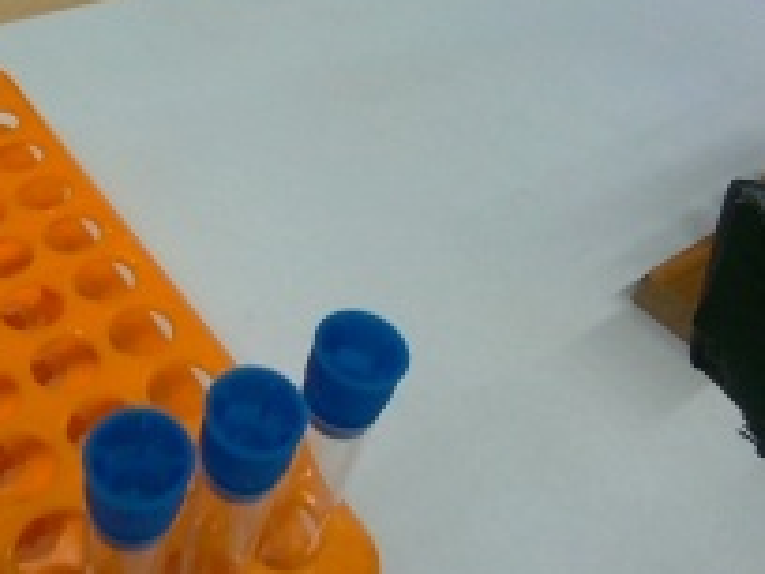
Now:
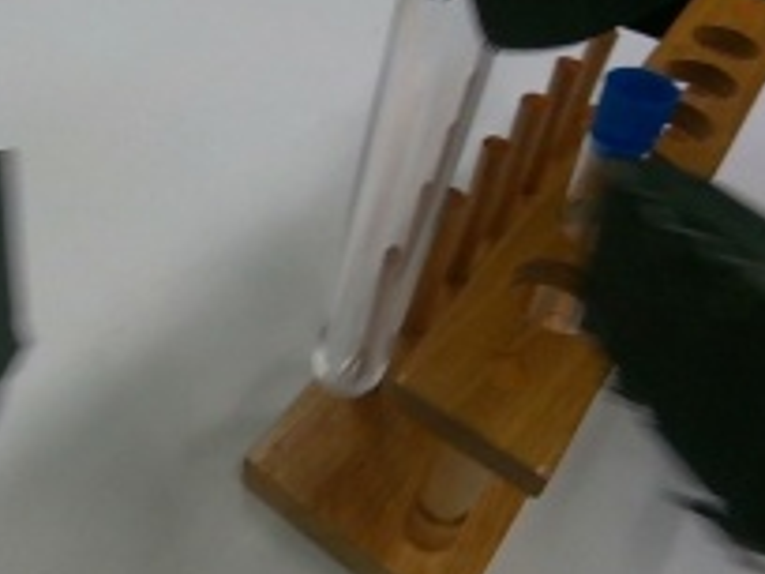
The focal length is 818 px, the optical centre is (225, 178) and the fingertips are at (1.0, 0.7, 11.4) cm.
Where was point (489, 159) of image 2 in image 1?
out of view
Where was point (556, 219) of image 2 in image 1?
out of view
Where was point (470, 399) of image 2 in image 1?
out of view
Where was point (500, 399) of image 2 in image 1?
out of view
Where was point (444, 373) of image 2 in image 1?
out of view
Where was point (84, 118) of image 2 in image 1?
[476, 63]
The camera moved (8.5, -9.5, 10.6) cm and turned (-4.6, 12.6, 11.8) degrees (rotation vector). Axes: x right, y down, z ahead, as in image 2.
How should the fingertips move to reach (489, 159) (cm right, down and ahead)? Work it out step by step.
In image 1: out of view, so can't triangulate
Depth by eye ≈ 24.8 cm
Right of the camera = (x − centre x) × depth ÷ focal length = (489 − 225) × 24.8 ÷ 818 = 8.0 cm
Down from the camera = (y − centre y) × depth ÷ focal length = (159 − 178) × 24.8 ÷ 818 = -0.6 cm
Offset = (right, down, depth) − fingertips = (8.0, -0.6, 24.8) − (1.0, 0.7, 11.4) = (7.0, -1.3, 13.4) cm
Would the fingertips close on that exact spot? no
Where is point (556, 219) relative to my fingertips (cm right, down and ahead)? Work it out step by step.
In image 1: out of view, so can't triangulate
Depth by eye ≈ 20.8 cm
Right of the camera = (x − centre x) × depth ÷ focal length = (556 − 225) × 20.8 ÷ 818 = 8.4 cm
Down from the camera = (y − centre y) × depth ÷ focal length = (219 − 178) × 20.8 ÷ 818 = 1.0 cm
Offset = (right, down, depth) − fingertips = (8.4, 1.0, 20.8) − (1.0, 0.7, 11.4) = (7.4, 0.3, 9.4) cm
Would the fingertips close on that exact spot? no
